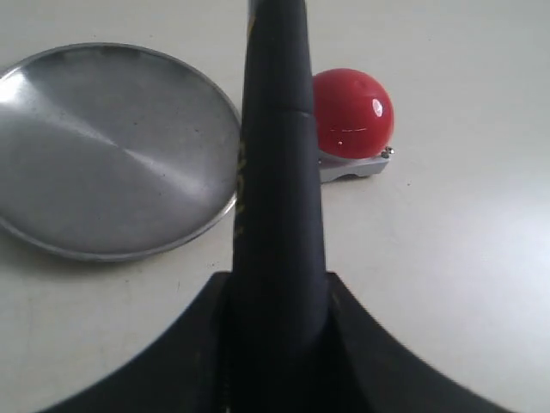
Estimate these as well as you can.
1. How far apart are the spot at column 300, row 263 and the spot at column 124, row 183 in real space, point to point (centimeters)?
It comes to 25.9 centimeters.
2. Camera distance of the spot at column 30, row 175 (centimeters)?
It's 30.6 centimeters away.
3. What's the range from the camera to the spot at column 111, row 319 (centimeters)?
Estimated at 27.0 centimeters.
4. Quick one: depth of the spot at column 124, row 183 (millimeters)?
Looks like 322 millimeters.
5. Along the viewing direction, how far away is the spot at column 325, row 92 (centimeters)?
Roughly 34.1 centimeters.
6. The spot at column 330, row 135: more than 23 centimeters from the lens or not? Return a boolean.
True
